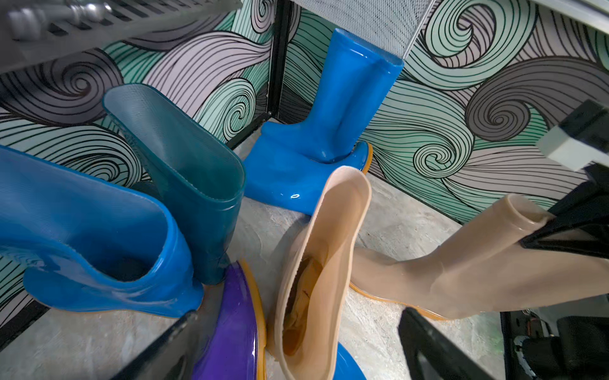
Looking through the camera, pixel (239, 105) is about 559 mm away.
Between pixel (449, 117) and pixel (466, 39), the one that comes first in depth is pixel (466, 39).
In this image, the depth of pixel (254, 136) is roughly 589 mm.
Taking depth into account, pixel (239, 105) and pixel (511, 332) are 769 mm apart.
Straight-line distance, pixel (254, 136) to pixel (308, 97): 200 mm.
